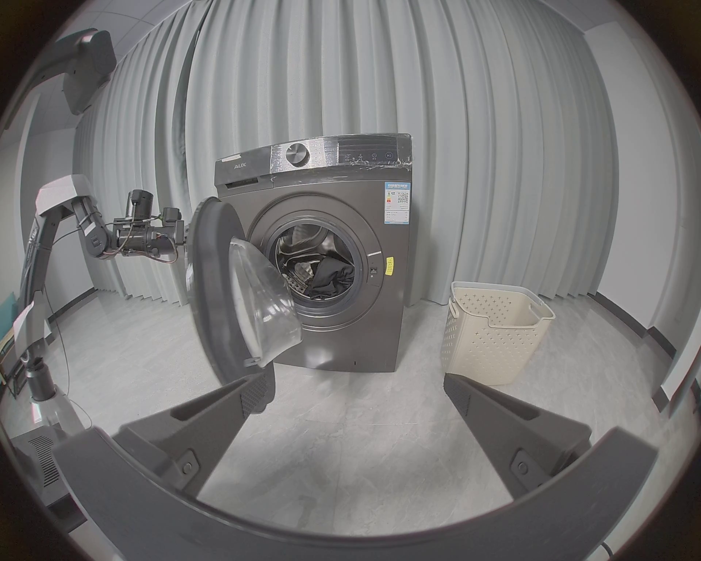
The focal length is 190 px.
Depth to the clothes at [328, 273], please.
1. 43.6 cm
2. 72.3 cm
2. 72.3 cm
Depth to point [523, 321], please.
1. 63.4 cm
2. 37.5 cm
1. 63.4 cm
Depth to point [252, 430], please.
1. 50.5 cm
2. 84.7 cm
1. 50.5 cm
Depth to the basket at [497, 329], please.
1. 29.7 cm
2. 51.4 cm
2. 51.4 cm
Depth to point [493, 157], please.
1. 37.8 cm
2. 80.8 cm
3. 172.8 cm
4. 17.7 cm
2. 80.8 cm
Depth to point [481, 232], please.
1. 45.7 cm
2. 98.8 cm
2. 98.8 cm
